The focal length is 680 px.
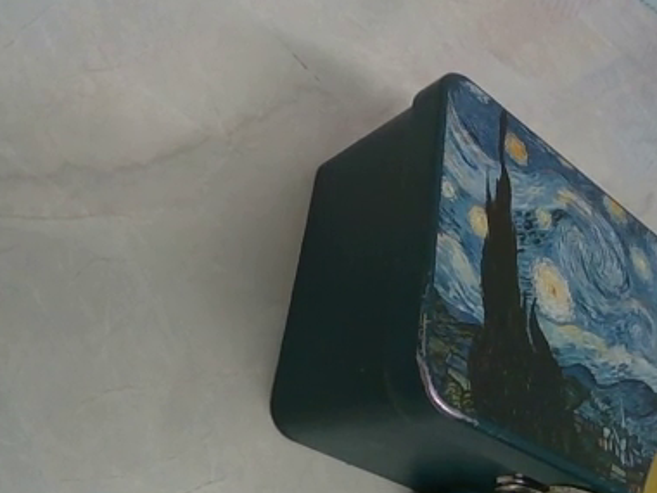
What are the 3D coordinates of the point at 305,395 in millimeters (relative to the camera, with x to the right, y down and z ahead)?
(-8, 49, 225)

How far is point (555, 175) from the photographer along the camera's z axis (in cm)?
27.1

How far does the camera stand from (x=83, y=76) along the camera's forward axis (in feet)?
0.763

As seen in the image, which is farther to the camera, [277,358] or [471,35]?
[471,35]

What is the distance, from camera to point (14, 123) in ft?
0.689

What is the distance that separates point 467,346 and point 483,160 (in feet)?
0.239

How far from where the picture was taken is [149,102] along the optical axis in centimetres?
24.8

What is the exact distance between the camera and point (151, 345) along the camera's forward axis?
216 mm

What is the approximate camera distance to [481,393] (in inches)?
7.72

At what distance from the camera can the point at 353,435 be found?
0.216m

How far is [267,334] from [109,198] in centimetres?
7.4

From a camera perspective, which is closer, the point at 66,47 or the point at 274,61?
the point at 66,47

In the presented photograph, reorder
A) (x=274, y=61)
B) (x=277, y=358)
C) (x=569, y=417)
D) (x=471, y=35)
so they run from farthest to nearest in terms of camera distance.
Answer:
1. (x=471, y=35)
2. (x=274, y=61)
3. (x=277, y=358)
4. (x=569, y=417)

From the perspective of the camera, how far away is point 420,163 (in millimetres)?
226

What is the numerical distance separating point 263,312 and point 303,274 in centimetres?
2.2

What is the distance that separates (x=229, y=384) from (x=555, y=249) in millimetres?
127

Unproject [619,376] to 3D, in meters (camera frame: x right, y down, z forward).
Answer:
(0.105, 0.047, 0.250)

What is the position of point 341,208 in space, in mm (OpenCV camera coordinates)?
(5, -15, 259)

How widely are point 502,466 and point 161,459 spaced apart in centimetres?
10.8

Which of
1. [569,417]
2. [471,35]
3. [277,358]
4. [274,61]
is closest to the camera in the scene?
[569,417]

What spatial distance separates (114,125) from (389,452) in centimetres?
14.6

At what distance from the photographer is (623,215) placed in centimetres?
29.8

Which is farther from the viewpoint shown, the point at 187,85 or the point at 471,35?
the point at 471,35
